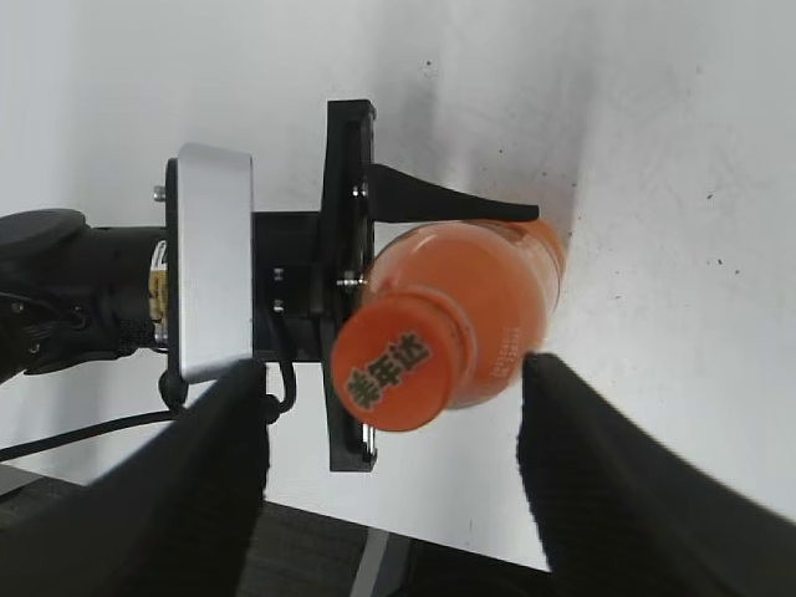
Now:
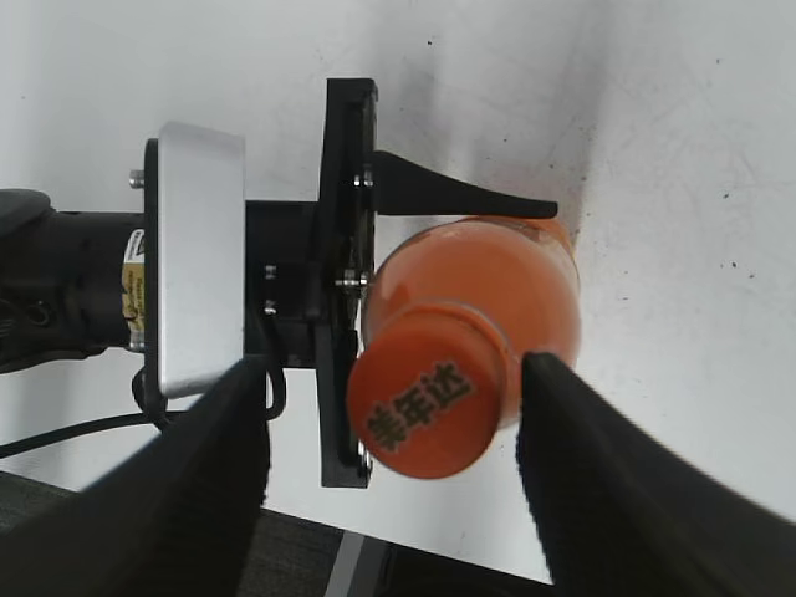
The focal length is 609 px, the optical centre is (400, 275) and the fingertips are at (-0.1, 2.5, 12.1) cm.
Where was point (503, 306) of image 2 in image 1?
[472, 293]
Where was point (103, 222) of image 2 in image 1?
[132, 235]
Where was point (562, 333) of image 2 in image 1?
[528, 319]
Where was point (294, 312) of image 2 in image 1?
[299, 309]
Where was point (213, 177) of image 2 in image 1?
[223, 190]
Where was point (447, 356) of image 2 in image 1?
[410, 328]
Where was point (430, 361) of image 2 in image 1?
[396, 333]
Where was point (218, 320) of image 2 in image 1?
[230, 312]
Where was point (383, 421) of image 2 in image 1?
[360, 383]
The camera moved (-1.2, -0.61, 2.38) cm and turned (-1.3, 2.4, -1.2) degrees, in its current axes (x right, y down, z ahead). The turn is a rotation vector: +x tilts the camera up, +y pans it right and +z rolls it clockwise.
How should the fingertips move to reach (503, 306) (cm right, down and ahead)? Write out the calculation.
In image 1: (472, 293)
Lens distortion: small
With the camera's turn undone = (472, 293) rotated by (1.3, -2.4, 1.2) degrees = (446, 280)
Disparity in x = 446 − 503 = -57 px
Pixels from centre = 446 − 400 = 46 px
Depth = (focal length × move right − pixels from centre × move ahead) / disparity = (609 × (-1.2) − 46 × 2.38) / (-57) = (-730.8 − 109.48) / (-57) = -840.28 / (-57) = 14.7 cm
Right of the camera = (x − centre x) × depth / focal length = (503 − 400) × 14.7 / 609 = 2.5 cm
Down from the camera = (y − centre y) × depth / focal length = (306 − 275) × 14.7 / 609 = 0.7 cm
Offset = (right, down, depth) − fingertips = (2.5, 0.7, 14.7) − (-0.1, 2.5, 12.1) = (2.6, -1.8, 2.6) cm
Between the fingers? no
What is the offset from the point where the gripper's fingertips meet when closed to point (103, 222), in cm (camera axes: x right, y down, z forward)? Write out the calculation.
In image 1: (132, 235)
Lens distortion: small
With the camera's turn undone = (132, 235) rotated by (1.3, -2.4, 1.2) degrees = (101, 214)
Disparity in y = 214 − 222 = -8 px, too small to triangulate
Depth by eye ≈ 23.9 cm
Right of the camera = (x − centre x) × depth / focal length = (103 − 400) × 23.9 / 609 = -11.7 cm
Down from the camera = (y − centre y) × depth / focal length = (222 − 275) × 23.9 / 609 = -2.1 cm
Offset = (right, down, depth) − fingertips = (-11.7, -2.1, 23.9) − (-0.1, 2.5, 12.1) = (-11.6, -4.6, 11.8) cm
Between the fingers? no
